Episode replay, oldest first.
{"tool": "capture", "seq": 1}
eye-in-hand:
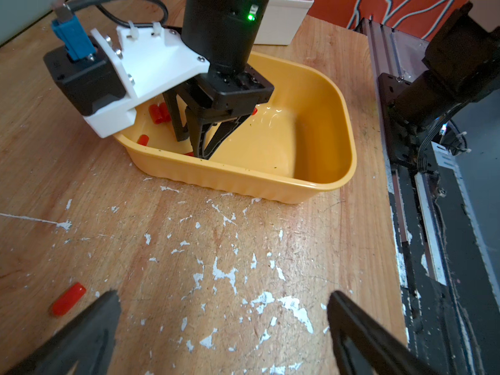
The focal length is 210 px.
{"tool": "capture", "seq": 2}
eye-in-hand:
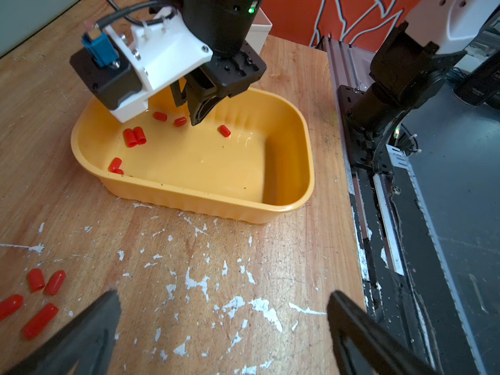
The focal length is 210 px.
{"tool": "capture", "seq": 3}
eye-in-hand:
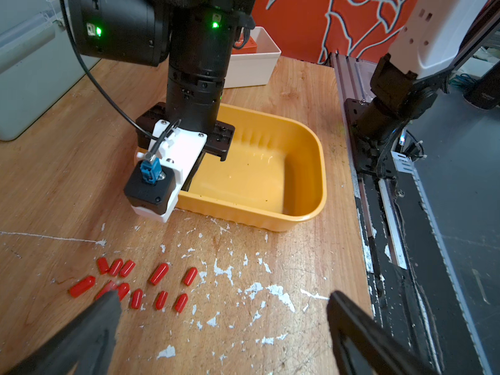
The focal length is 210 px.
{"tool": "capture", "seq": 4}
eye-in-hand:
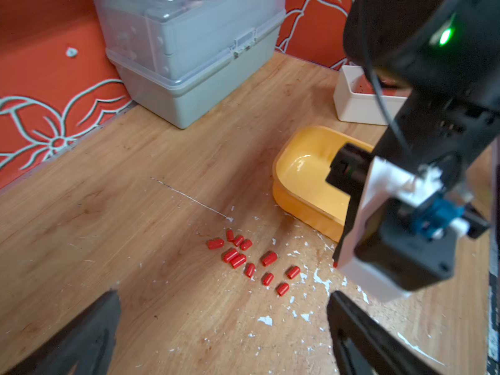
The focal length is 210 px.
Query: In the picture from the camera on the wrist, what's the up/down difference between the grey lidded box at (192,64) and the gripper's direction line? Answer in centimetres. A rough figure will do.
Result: From the hand camera's perspective, the grey lidded box at (192,64) is offset from the gripper centerline by 9 centimetres up.
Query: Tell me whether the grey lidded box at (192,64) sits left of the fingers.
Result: Yes
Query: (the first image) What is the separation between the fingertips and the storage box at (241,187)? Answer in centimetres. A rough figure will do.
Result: The separation between the fingertips and the storage box at (241,187) measures 13 centimetres.
